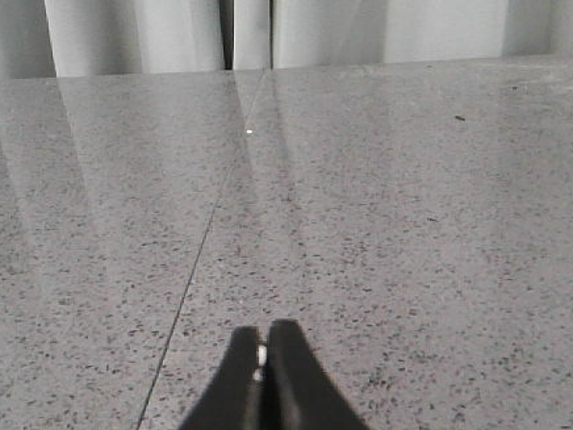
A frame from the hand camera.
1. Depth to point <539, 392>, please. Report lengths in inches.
9.3 inches
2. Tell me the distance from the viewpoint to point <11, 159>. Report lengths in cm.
47.8 centimetres
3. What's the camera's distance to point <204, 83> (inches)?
25.3 inches
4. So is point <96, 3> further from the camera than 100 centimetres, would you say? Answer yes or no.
no
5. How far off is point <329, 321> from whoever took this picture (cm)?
27.7 centimetres
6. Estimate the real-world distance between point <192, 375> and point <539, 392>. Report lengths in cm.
12.6 centimetres
